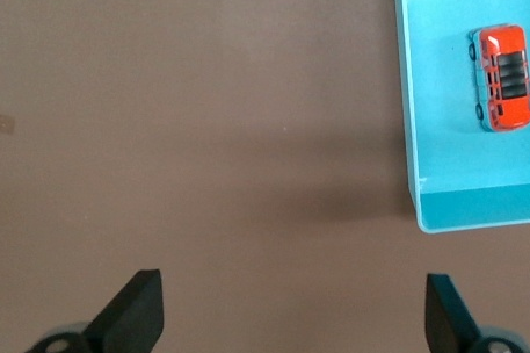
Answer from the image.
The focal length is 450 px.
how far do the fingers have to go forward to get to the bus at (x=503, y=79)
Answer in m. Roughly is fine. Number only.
0.33

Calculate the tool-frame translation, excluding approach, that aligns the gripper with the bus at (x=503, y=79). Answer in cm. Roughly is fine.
right: 21, up: 7

